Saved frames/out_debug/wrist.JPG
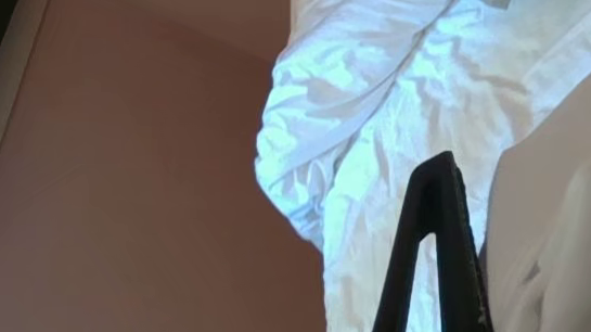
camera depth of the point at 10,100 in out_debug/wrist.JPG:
2.2 meters
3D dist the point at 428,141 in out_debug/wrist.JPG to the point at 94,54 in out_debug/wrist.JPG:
1.6 meters
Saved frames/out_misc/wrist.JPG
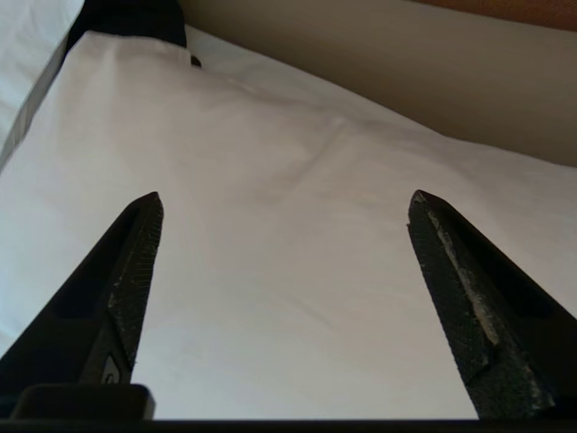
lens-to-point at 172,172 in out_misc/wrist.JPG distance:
0.3 meters
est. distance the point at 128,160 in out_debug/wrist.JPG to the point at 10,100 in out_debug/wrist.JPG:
0.4 meters
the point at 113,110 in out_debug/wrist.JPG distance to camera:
2.3 meters
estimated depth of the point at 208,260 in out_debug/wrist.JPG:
2.2 meters
